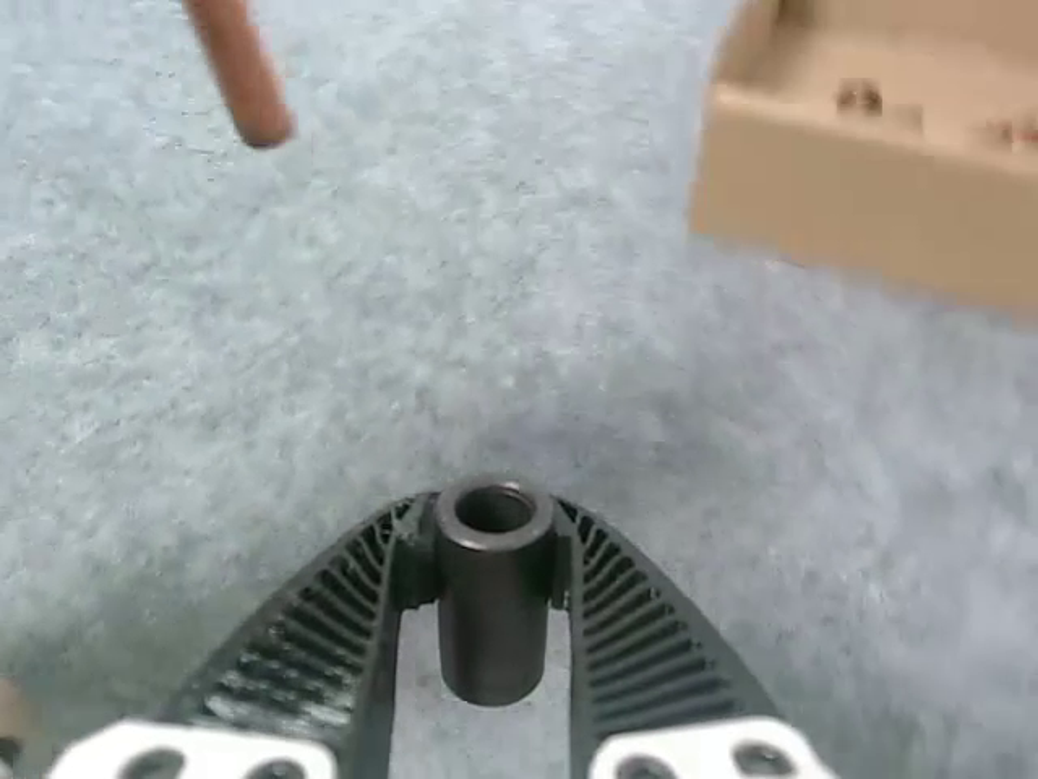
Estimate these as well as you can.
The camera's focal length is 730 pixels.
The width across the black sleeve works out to 2 cm.
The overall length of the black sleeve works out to 4 cm.
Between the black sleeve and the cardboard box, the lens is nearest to the black sleeve.
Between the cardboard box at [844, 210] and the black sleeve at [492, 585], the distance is 24 cm.
